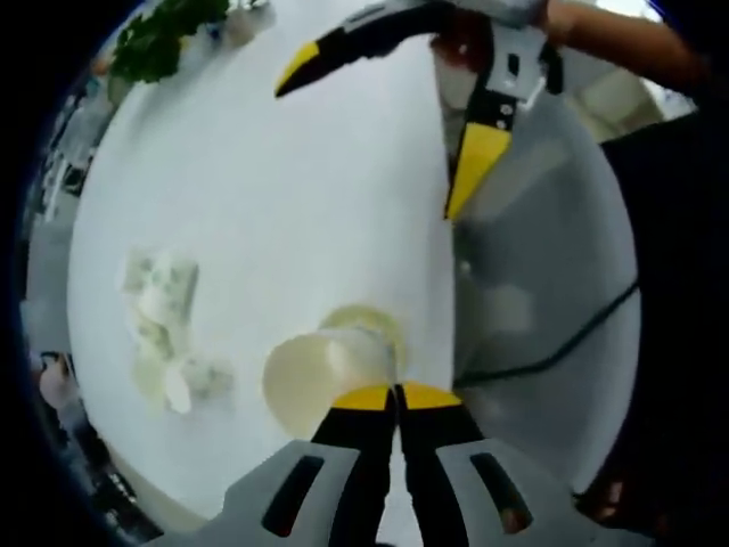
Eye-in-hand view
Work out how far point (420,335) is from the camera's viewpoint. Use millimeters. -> Approximately 250 millimeters.
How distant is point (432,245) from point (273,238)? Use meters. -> Approximately 0.178 meters.
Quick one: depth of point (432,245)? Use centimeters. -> Approximately 25.7 centimeters.
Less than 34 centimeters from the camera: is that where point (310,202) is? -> Yes.
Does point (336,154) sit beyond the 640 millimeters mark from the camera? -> No.
